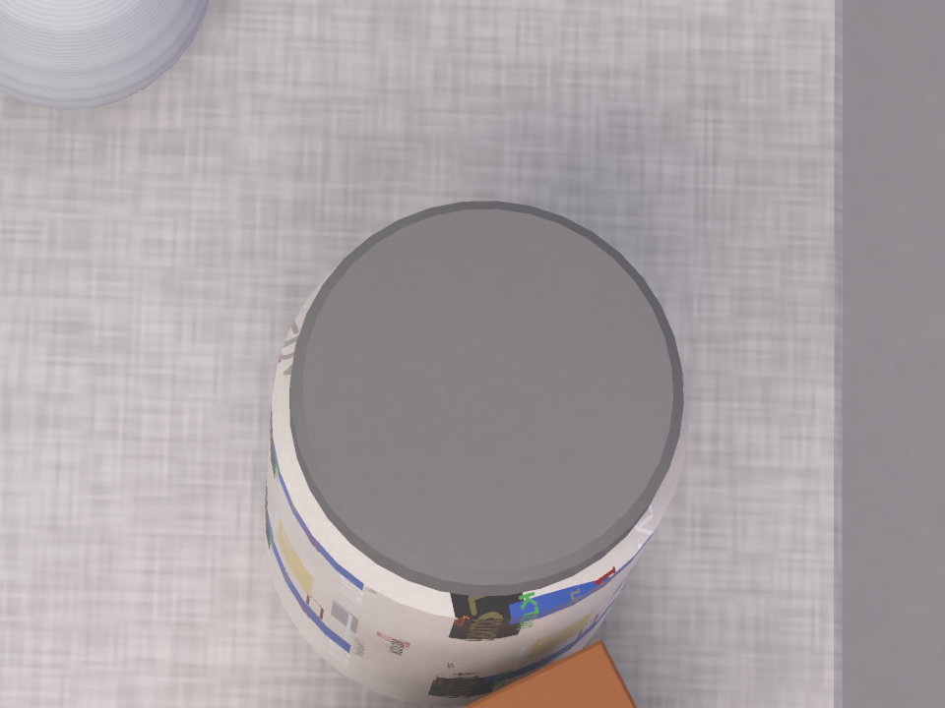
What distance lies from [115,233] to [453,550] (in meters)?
0.169

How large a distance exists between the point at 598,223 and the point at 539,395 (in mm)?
148

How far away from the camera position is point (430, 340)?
0.688 metres

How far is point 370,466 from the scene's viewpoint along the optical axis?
26.87 inches

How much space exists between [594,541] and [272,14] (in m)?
0.194

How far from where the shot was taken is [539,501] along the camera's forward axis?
26.89 inches

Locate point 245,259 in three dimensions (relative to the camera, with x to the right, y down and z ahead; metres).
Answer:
(-0.046, -0.019, 0.824)

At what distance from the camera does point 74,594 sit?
0.807 metres

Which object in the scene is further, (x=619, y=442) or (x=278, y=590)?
(x=278, y=590)

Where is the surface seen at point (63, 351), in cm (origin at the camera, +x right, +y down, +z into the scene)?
(-8.2, 0.0, 81.8)

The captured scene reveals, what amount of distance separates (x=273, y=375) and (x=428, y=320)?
5.30 inches

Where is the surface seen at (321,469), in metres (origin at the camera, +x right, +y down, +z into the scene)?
(-0.025, 0.019, 0.682)

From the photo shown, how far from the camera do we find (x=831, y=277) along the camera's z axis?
0.831 metres

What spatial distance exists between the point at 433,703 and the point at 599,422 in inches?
5.00

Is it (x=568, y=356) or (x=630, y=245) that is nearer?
(x=568, y=356)

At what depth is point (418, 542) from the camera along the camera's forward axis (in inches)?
26.78

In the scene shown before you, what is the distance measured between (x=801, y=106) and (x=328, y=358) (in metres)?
0.185

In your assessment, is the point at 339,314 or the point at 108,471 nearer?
the point at 339,314

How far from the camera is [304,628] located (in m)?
0.792

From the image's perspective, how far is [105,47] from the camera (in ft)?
2.578

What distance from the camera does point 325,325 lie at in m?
0.687
